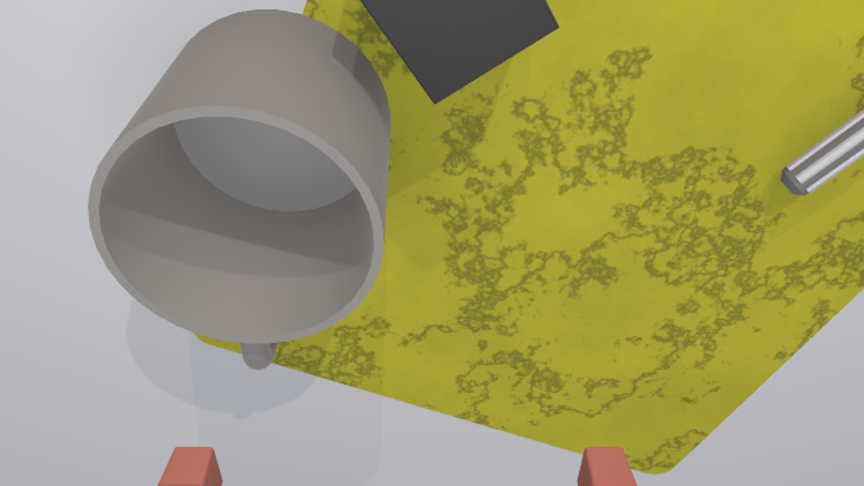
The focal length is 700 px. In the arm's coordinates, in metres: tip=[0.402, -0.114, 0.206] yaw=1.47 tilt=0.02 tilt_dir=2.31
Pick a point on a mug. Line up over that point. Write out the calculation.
Mug: pixel (250, 188)
Going straight down, the gripper lands at: (406, 123)
Gap right in the image: about -0.064 m
Gap up in the image: about -0.027 m
Image right, in the arm's axes = (cos(yaw), sin(yaw)) = (cos(1.47), sin(1.47)) = (0.101, 0.995)
Image up, in the arm's axes = (-sin(yaw), cos(yaw)) = (-0.995, 0.101)
Move = gap right * image right + gap up * image up = -0.064 * (0.101, 0.995) + (-0.027) * (-0.995, 0.101) = (0.020, -0.066) m
New position = tip + move = (0.402, -0.114) + (0.020, -0.066) = (0.422, -0.180) m
Length of the move = sqrt(0.020^2 + (-0.066)^2) = 0.069 m
Lined up already (within 0.02 m)? 0.069 >= 0.02, so no
